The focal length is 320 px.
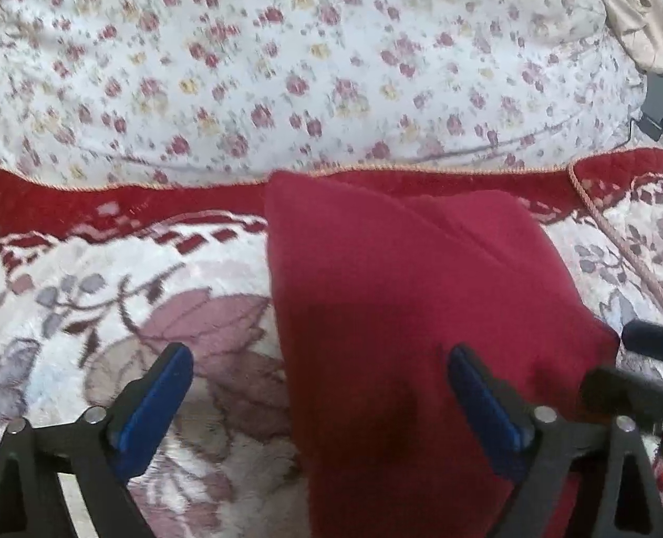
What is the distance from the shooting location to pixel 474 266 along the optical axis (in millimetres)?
176

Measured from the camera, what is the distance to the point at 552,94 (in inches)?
16.01

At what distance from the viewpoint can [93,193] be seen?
0.35m

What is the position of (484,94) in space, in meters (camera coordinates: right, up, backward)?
(0.231, 0.257, -0.392)

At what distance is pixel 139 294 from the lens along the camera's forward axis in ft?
0.73

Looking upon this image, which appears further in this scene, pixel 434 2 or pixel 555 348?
pixel 434 2

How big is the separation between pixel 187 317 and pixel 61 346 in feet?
0.37

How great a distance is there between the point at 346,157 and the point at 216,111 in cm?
17.9

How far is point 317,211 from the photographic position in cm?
20.4

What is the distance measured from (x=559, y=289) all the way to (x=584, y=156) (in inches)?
18.01

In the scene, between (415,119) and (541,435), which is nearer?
(541,435)

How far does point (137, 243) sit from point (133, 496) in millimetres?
229

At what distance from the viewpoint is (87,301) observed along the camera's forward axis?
8.30 inches

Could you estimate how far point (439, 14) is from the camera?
358 mm

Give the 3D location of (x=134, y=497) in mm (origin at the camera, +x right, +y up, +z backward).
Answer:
(-105, -128, -119)

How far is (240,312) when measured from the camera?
0.22 metres

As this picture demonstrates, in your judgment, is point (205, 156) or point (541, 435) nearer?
point (541, 435)

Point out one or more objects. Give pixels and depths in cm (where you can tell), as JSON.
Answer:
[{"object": "red garment", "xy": [404, 280]}, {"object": "floral blanket", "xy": [62, 322], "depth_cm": 19.2}, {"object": "flowered pillow", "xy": [299, 33], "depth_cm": 33.5}]
